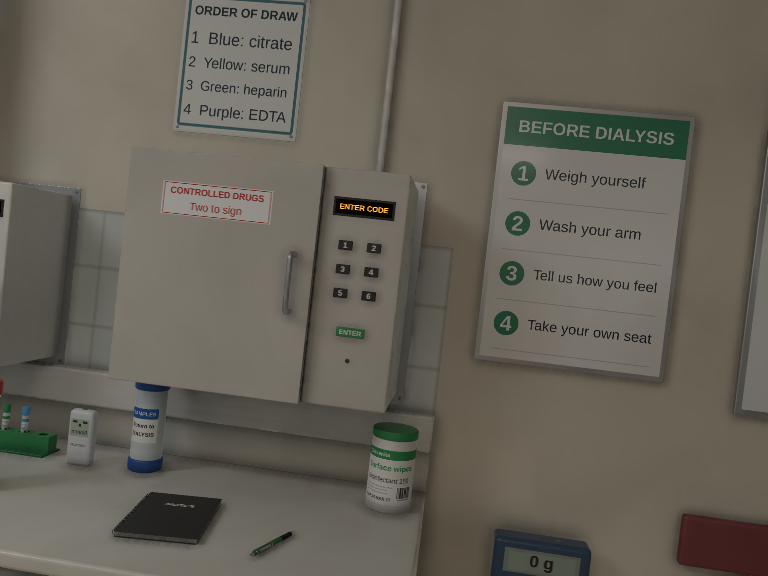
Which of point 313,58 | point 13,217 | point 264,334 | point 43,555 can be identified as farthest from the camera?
point 313,58

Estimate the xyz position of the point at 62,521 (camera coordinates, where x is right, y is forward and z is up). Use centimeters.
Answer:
(-59.4, 123.7, -43.1)

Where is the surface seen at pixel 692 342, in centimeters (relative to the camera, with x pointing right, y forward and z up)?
(72.4, 157.2, -12.8)

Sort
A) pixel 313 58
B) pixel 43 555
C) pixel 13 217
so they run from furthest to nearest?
pixel 313 58 → pixel 13 217 → pixel 43 555

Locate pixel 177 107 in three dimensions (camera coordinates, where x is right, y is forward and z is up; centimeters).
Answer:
(-52.4, 169.9, 45.8)

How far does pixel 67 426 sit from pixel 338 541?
2.841 ft

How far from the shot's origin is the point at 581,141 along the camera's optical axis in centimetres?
158.2

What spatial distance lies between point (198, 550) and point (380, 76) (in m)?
1.13

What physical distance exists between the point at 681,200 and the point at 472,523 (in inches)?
36.05

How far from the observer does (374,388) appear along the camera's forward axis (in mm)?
1395

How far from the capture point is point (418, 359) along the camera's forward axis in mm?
1643

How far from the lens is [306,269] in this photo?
138.7 cm

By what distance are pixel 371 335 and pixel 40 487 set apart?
756mm

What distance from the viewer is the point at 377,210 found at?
1.39 meters

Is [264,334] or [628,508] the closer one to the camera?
[264,334]

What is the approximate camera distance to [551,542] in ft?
5.04

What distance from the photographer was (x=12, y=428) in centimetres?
162.4

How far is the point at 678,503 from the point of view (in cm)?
158.1

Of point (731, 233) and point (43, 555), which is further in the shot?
point (731, 233)

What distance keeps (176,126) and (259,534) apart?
101.7 cm

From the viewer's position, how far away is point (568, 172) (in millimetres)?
1586

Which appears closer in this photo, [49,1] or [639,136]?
[639,136]

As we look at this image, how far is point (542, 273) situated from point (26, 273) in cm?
122.3
